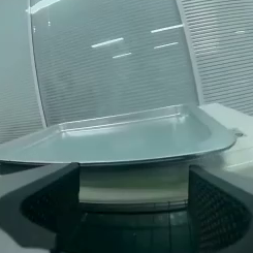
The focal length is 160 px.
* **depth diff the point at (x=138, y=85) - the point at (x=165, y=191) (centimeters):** 76.2
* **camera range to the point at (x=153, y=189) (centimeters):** 12.1
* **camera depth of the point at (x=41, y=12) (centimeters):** 89.1
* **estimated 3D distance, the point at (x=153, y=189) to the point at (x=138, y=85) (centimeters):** 81.5
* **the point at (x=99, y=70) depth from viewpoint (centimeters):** 91.2
